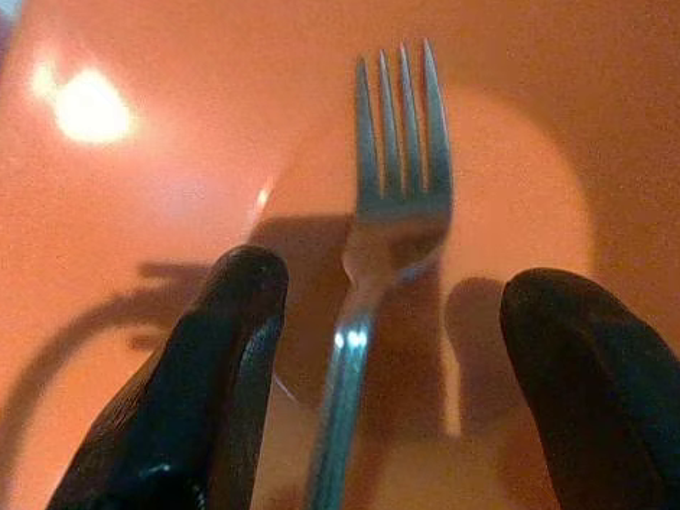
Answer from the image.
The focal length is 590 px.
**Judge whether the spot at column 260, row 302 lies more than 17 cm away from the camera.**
No.

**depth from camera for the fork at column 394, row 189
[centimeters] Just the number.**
13.7

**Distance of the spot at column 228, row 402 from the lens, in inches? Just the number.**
2.6

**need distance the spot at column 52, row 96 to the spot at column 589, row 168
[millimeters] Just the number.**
129

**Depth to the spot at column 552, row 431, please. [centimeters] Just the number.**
8.7

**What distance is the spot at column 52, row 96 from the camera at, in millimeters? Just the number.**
148

